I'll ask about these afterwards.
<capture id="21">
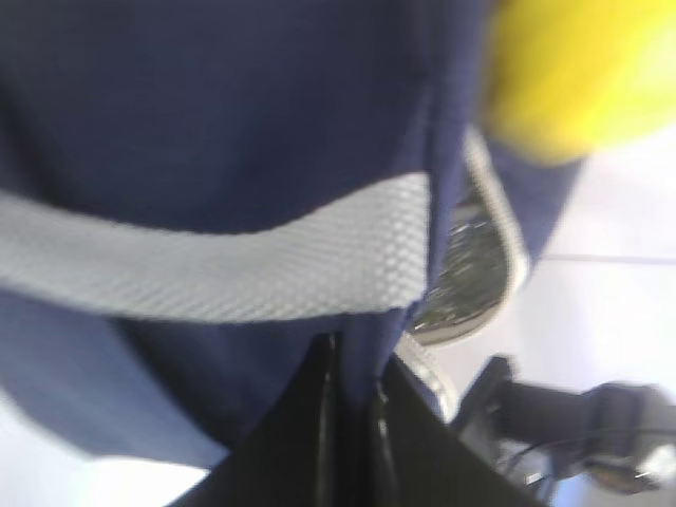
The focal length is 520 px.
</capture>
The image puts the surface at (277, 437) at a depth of 77 mm.
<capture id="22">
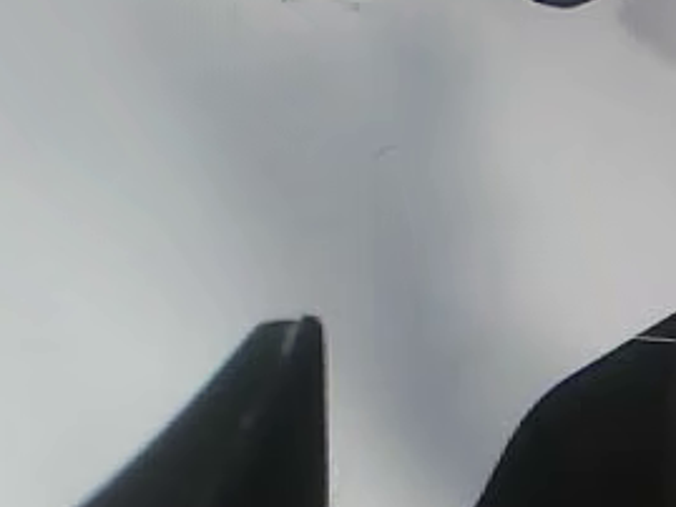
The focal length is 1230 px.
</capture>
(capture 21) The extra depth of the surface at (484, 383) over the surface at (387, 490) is 557 mm.
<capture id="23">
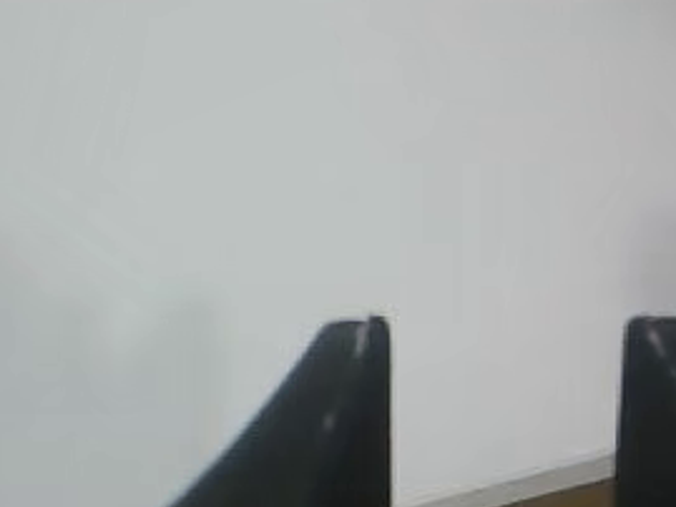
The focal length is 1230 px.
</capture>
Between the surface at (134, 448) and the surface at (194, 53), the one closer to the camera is the surface at (134, 448).
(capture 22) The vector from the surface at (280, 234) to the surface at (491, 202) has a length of 70 mm.
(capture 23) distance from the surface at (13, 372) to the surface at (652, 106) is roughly 212 mm
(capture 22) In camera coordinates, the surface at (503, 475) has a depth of 418 mm.
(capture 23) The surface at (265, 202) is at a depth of 403 mm.
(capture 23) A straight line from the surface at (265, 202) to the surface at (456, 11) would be 97 mm long.
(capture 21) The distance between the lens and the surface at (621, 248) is 752 mm.
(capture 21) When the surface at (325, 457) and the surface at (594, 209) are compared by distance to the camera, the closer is the surface at (325, 457).
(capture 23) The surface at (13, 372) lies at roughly 390 mm from the camera.
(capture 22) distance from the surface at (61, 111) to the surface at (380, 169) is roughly 98 mm
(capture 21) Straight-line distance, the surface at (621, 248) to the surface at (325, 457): 793 mm.
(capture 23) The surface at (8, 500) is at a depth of 370 mm.
